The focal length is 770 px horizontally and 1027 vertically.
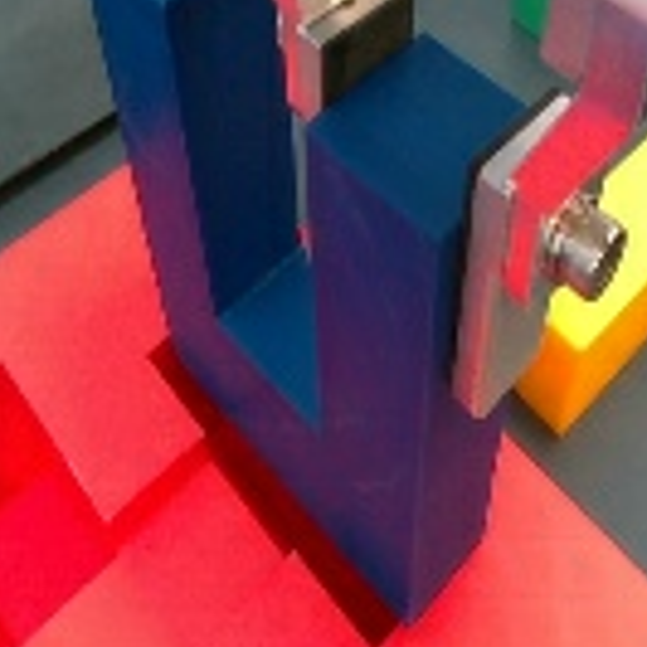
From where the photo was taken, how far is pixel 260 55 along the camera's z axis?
0.185 meters

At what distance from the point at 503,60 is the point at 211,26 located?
27.1 centimetres

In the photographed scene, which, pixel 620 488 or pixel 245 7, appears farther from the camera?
pixel 620 488

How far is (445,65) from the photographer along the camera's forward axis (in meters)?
0.146

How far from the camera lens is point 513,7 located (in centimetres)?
42.1

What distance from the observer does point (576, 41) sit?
0.107 m

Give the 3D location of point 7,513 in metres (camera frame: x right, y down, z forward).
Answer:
(-0.109, 0.049, 0.264)

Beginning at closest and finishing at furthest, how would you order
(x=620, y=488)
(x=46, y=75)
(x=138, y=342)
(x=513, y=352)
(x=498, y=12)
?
(x=513, y=352), (x=138, y=342), (x=620, y=488), (x=46, y=75), (x=498, y=12)

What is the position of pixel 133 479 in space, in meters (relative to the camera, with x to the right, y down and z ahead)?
(-0.054, 0.033, 0.217)

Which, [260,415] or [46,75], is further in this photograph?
[46,75]

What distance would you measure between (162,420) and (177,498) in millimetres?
18

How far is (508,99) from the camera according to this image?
0.140 m

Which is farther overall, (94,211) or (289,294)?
(94,211)

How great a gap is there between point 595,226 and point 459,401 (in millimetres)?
39

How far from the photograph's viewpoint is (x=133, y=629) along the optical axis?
203mm

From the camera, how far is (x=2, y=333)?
9.78 inches

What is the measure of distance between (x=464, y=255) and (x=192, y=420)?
12.0cm

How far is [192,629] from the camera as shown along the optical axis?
7.98 inches

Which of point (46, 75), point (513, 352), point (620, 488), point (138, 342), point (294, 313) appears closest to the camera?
point (513, 352)

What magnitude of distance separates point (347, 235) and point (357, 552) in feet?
0.249

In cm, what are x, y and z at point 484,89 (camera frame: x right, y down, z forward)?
(2.9, -3.2, 14.2)

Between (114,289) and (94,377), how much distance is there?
0.028 m

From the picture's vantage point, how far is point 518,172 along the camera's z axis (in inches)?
4.58
